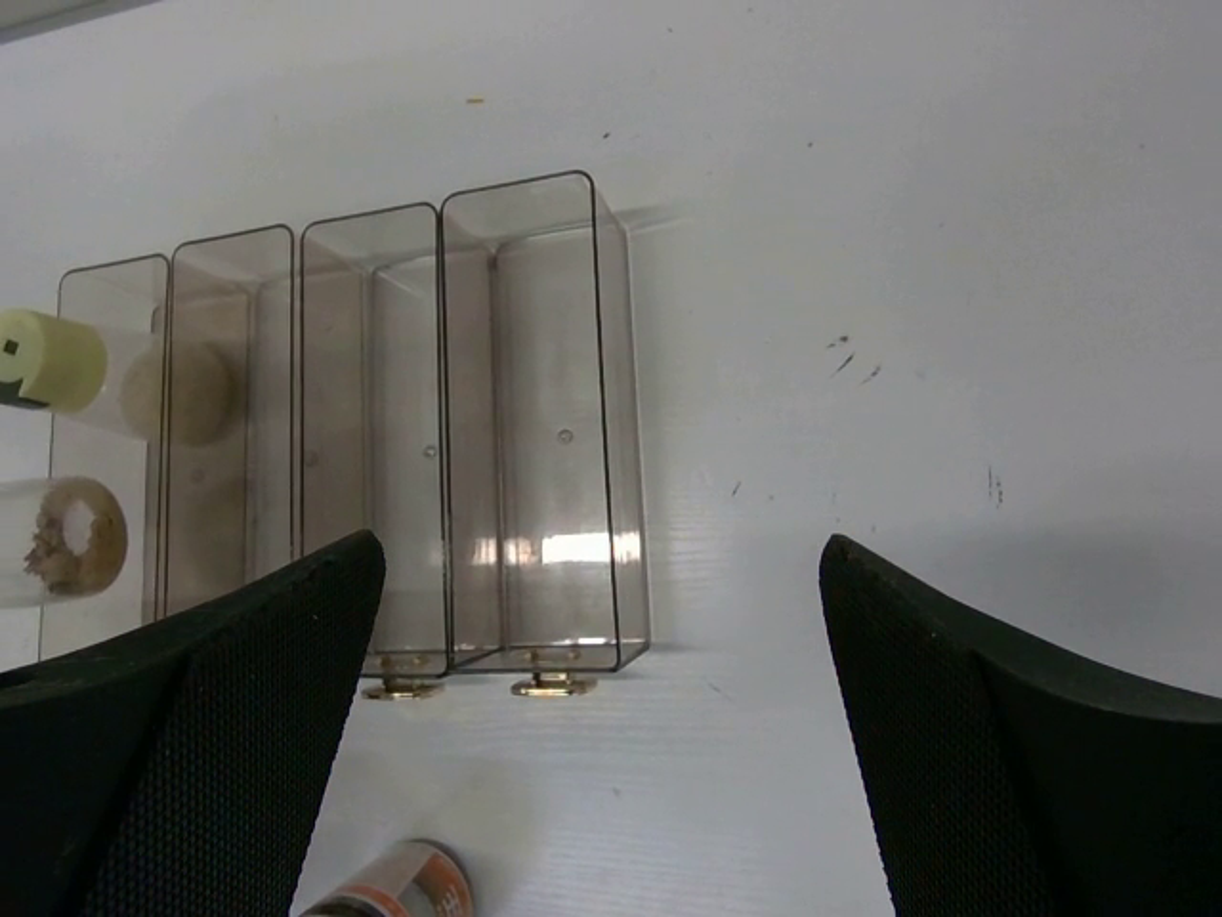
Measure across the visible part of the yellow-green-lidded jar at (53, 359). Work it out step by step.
Real size ≈ 4.6 cm
Endpoints: (53, 316), (53, 409)
Size in the image = 409 - 316 = 93 px
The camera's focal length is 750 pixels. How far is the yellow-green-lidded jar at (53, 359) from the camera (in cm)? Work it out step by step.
Distance from the camera = focal length · real size / size in the image = 750 · 4.6 / 93 = 37.1 cm
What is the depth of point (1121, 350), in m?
0.335
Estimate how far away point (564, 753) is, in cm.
37.9
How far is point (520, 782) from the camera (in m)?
0.383
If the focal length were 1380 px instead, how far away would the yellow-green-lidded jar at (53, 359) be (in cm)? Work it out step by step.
Distance from the camera = focal length · real size / size in the image = 1380 · 4.6 / 93 = 68.3 cm
